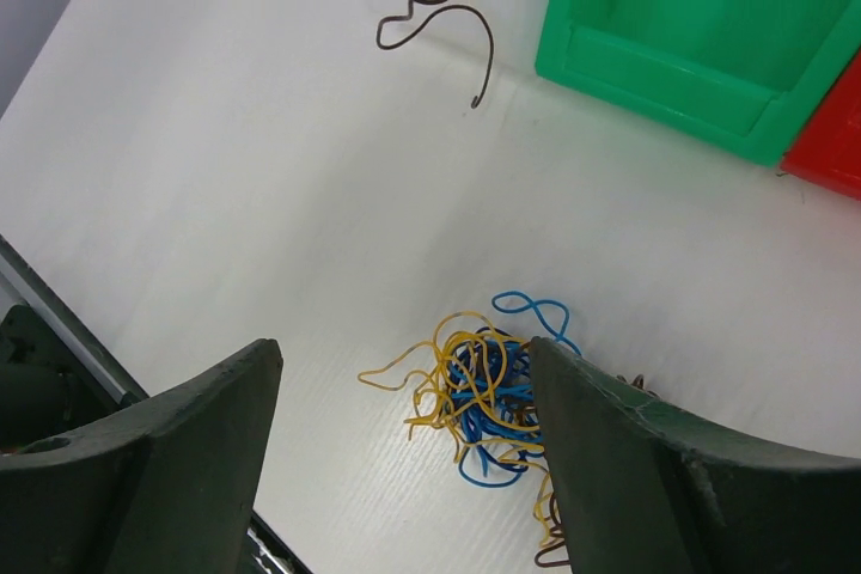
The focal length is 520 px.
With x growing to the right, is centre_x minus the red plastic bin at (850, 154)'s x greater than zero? no
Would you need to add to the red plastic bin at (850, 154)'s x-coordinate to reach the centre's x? no
